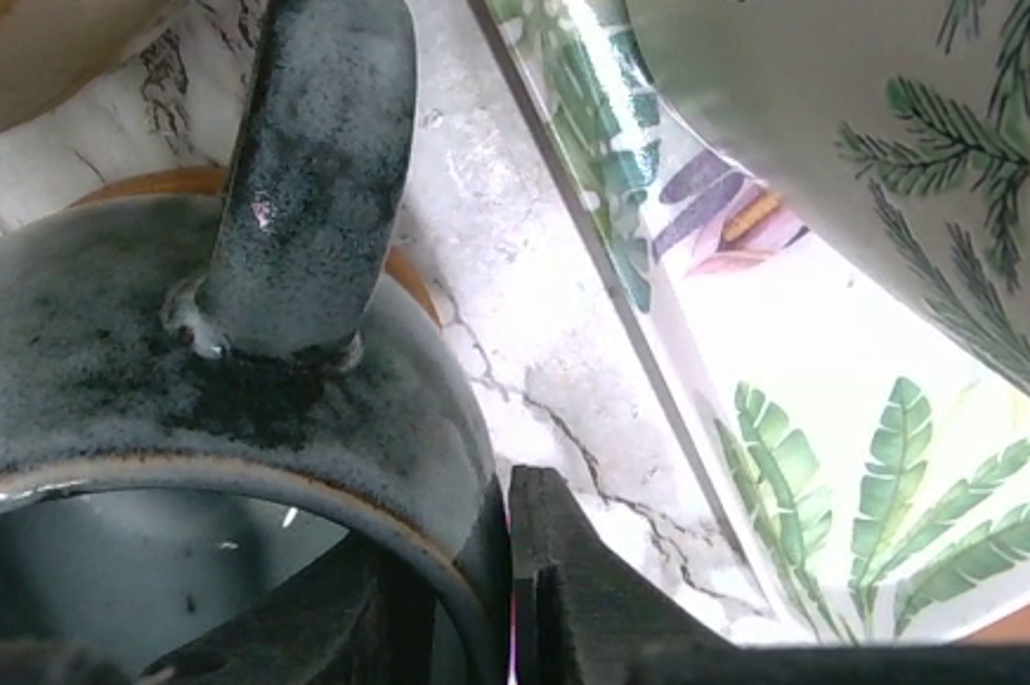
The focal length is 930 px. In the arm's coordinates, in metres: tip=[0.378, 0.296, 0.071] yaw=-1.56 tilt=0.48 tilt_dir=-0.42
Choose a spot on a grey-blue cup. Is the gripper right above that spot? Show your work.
Grey-blue cup: pixel (133, 414)
Spot straight below the gripper: (430, 350)
Offset right in the image ~ -0.041 m
Offset up in the image ~ 0.037 m, after correcting for the viewing angle (in raw pixels, the point is below the landing spot)
Image right, in the arm's axes = (cos(yaw), sin(yaw)) = (cos(-1.56), sin(-1.56)) = (0.011, -1.000)
Image up, in the arm's axes = (-sin(yaw), cos(yaw)) = (1.000, 0.011)
Move = offset right * image right + offset up * image up = -0.041 * (0.011, -1.000) + 0.037 * (1.000, 0.011) = (0.037, 0.041) m
Target = tip + move = (0.378, 0.296) + (0.037, 0.041) = (0.415, 0.337) m
Distance to move = sqrt(0.037**2 + 0.041**2) = 0.055 m
Lined up (within 0.02 m)? 0.055 >= 0.02, so no
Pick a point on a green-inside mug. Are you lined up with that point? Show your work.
Green-inside mug: pixel (969, 20)
Spot straight below the gripper: (430, 350)
Offset right in the image ~ 0.029 m
Offset up in the image ~ 0.075 m
Image right, in the arm's axes = (cos(yaw), sin(yaw)) = (cos(-1.56), sin(-1.56)) = (0.011, -1.000)
Image up, in the arm's axes = (-sin(yaw), cos(yaw)) = (1.000, 0.011)
Move = offset right * image right + offset up * image up = 0.029 * (0.011, -1.000) + 0.075 * (1.000, 0.011) = (0.075, -0.028) m
Target = tip + move = (0.378, 0.296) + (0.075, -0.028) = (0.453, 0.268) m
Distance to move = sqrt(0.075**2 + (-0.028)**2) = 0.080 m
Lined up (within 0.02 m)? 0.080 >= 0.02, so no
